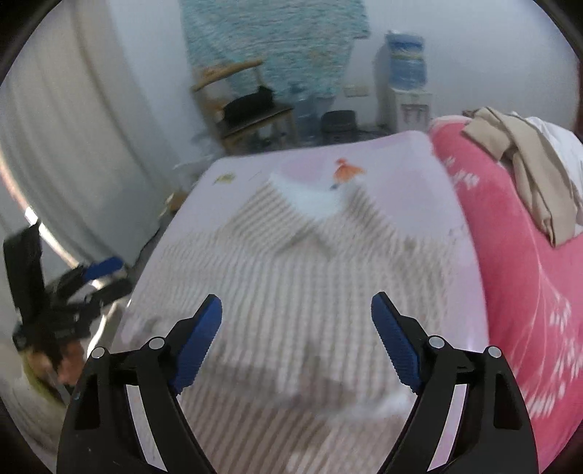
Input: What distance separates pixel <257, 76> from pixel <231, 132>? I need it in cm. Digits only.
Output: 73.5
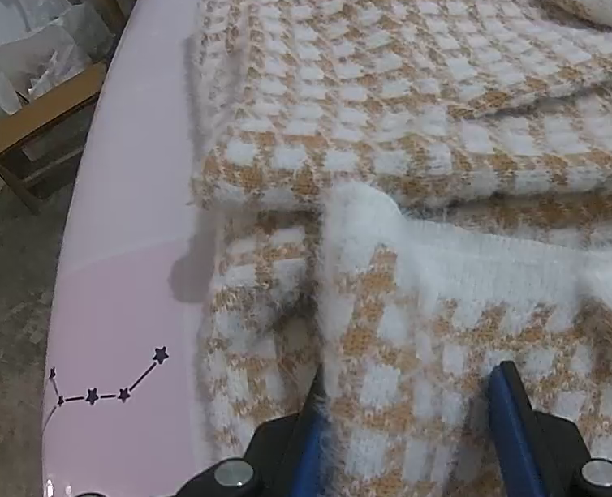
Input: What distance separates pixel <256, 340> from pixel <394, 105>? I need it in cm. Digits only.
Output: 8.2
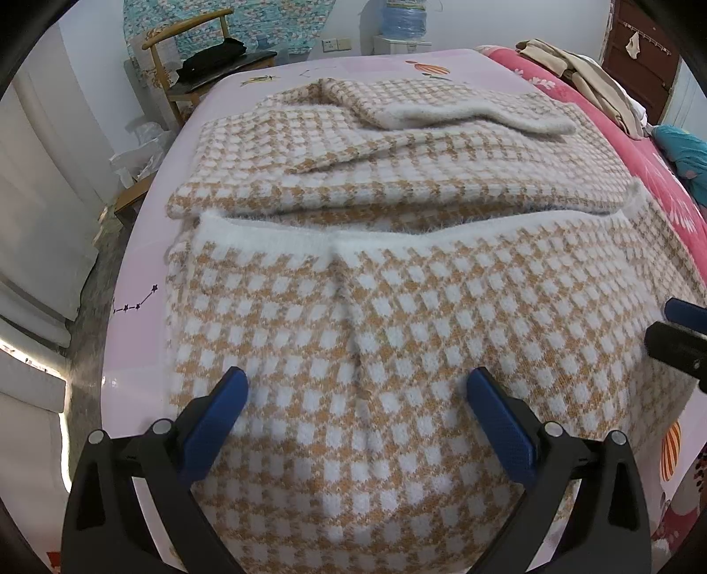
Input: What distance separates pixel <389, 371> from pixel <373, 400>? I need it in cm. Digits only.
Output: 1.4
